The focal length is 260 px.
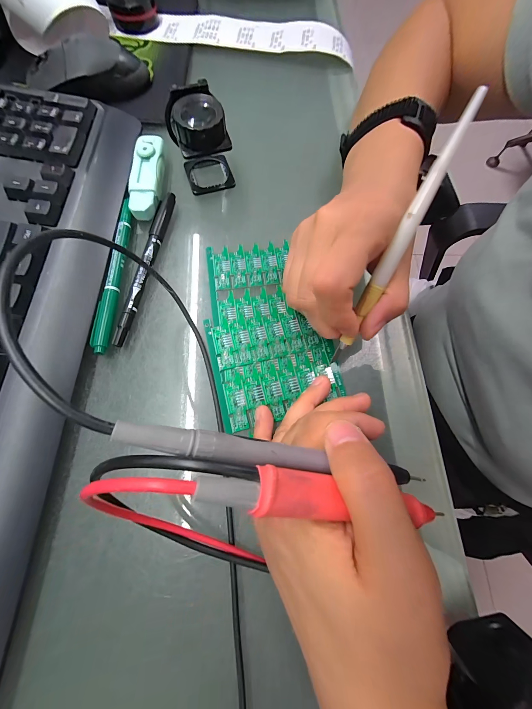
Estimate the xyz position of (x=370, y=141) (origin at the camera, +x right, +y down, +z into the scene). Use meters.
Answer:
(0.079, -0.161, 0.197)

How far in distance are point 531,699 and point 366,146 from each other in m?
0.310

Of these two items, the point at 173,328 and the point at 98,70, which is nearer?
the point at 173,328

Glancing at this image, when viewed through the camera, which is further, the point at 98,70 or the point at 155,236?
the point at 98,70

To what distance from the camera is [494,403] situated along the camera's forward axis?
20.2 cm

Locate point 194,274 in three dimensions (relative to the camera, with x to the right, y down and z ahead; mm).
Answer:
(-60, -66, 216)

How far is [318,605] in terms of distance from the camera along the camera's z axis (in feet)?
0.294

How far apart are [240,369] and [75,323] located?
0.392 ft

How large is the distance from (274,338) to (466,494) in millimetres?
287

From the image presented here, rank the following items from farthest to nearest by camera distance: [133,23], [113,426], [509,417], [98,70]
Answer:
[133,23] > [98,70] > [509,417] > [113,426]

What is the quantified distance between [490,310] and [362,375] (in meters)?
0.111

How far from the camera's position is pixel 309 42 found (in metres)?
0.300

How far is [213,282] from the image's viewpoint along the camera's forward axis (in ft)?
0.686

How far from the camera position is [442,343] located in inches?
11.18

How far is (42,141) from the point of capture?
20.7cm

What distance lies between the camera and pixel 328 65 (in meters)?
0.299

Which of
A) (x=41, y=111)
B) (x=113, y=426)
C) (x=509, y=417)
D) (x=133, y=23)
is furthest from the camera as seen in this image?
(x=133, y=23)

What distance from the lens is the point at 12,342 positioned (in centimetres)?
7.0

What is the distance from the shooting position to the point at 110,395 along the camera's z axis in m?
0.180

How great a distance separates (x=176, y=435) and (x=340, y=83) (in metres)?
0.428

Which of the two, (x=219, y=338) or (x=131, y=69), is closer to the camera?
(x=219, y=338)

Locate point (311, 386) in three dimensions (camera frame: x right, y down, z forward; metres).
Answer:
(0.030, 0.022, 0.173)

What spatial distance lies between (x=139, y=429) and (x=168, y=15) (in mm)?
504
